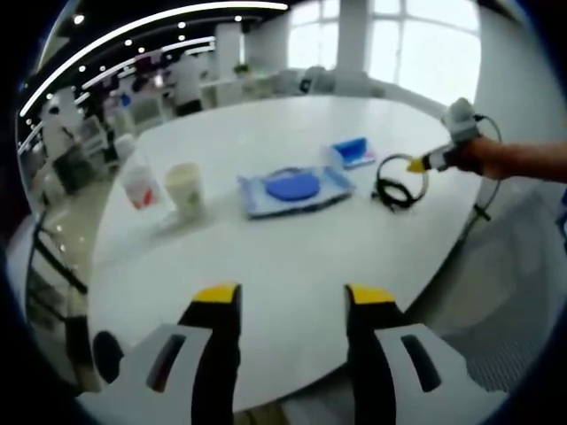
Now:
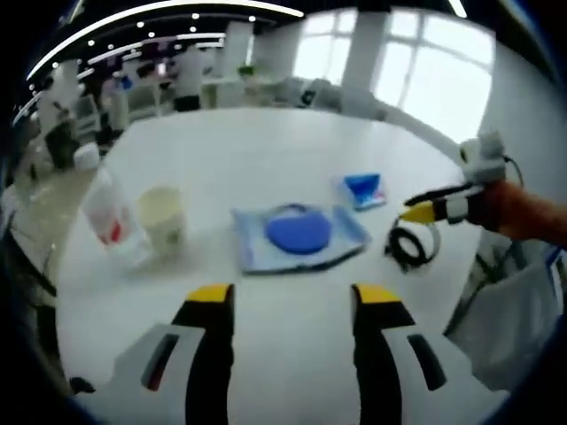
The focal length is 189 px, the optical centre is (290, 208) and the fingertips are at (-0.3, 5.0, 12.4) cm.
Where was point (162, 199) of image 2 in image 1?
[184, 170]
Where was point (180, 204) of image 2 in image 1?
[198, 171]
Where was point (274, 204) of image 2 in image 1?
[272, 170]
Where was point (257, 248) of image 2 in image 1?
[258, 200]
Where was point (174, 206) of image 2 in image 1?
[194, 173]
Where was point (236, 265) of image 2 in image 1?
[243, 215]
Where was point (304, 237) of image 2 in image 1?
[297, 190]
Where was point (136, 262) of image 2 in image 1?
[164, 226]
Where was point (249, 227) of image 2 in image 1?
[252, 187]
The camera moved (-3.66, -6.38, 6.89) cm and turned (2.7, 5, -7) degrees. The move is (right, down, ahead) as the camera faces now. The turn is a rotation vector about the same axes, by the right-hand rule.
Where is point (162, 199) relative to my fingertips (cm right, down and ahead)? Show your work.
In image 1: (184, 170)
Lens distortion: too large to triangulate
Estimated depth ≈ 19.9 cm
Right of the camera ≈ -16.2 cm
Down from the camera ≈ -1.2 cm
From the fingertips = (right, down, depth) − fingertips = (-16.2, -1.2, 19.9) − (-0.3, 5.0, 12.4) = (-15.9, -6.2, 7.5) cm
If I closed now, would that point be between the fingertips? no
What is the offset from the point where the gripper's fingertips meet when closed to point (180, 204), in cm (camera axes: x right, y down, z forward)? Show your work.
In image 1: (198, 171)
Lens distortion: too large to triangulate
Estimated depth ≈ 20.0 cm
Right of the camera ≈ -13.3 cm
Down from the camera ≈ -0.6 cm
From the fingertips = (right, down, depth) − fingertips = (-13.3, -0.6, 20.0) − (-0.3, 5.0, 12.4) = (-13.0, -5.6, 7.6) cm
If I closed now, would that point be between the fingertips? no
